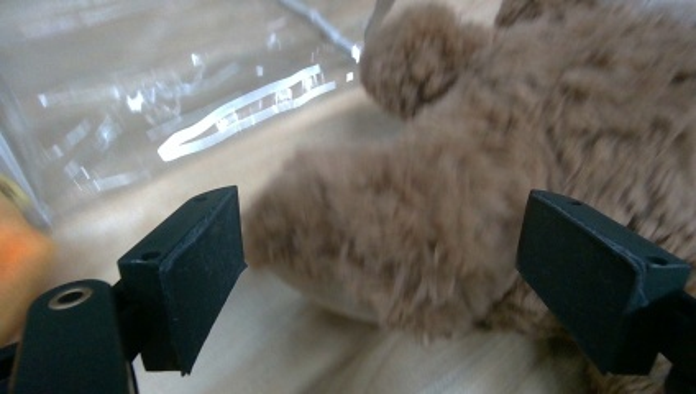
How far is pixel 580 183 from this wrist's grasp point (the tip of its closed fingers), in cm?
7.3

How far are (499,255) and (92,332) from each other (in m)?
0.085

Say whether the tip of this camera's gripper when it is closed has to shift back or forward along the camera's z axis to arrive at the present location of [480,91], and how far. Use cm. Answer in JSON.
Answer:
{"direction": "forward", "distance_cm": 2.1}

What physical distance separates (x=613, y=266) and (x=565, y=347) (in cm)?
13.0

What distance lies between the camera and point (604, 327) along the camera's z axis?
67mm

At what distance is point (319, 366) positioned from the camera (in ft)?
0.512

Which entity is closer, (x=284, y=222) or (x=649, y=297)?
(x=649, y=297)

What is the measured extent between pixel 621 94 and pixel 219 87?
9.43 inches

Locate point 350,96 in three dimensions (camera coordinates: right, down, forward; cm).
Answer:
(0.2, -7.6, 26.8)

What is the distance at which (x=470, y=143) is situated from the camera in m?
0.116

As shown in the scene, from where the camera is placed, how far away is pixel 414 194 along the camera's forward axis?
103mm

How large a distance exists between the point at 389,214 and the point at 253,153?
0.150 metres

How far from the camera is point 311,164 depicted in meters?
0.111

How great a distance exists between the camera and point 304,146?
0.233 metres

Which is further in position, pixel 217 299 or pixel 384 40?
pixel 384 40

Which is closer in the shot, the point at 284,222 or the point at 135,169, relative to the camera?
the point at 284,222

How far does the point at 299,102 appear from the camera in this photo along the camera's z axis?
0.258 meters

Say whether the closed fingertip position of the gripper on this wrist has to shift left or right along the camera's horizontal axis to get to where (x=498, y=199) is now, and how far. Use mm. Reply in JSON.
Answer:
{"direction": "right", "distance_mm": 33}

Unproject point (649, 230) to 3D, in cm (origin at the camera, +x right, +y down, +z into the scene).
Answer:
(10.4, 1.1, 12.2)

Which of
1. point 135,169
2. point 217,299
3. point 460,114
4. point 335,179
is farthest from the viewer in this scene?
point 135,169

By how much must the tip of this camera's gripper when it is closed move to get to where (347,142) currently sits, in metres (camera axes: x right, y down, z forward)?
(-0.010, -0.044, 0.125)

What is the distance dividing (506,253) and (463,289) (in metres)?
0.015

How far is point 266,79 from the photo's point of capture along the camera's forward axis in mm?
271

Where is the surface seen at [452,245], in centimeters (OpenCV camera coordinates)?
(2.8, 1.3, 9.5)

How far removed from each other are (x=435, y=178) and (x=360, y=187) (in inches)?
0.89

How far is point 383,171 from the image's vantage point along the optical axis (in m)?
0.108

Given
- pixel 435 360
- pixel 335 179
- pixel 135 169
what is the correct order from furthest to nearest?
pixel 135 169, pixel 435 360, pixel 335 179
